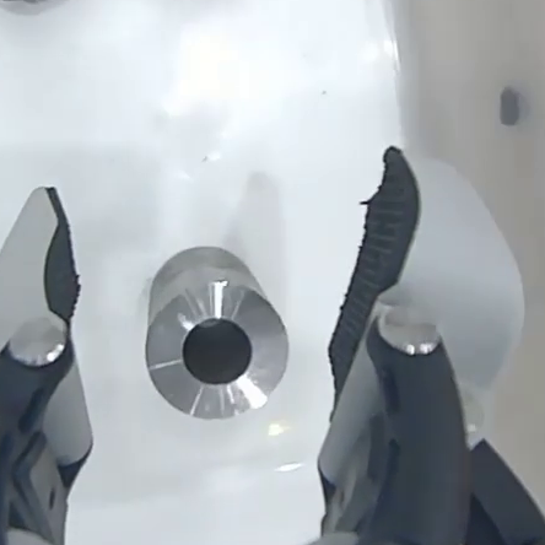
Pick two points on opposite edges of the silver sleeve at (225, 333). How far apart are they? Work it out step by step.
Real span ~ 3.7 cm
Endpoints: (146, 333), (286, 333)
Span in pixels = 286 - 146 = 140 px
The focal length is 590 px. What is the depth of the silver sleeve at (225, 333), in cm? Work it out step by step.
Depth = focal length * real span / span in pixels = 590 * 3.7 / 140 = 15.6 cm
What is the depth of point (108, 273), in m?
0.199
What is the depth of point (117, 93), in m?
0.194
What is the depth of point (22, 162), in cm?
19.4
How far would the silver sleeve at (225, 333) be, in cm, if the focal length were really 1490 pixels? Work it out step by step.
Depth = focal length * real span / span in pixels = 1490 * 3.7 / 140 = 39.4 cm
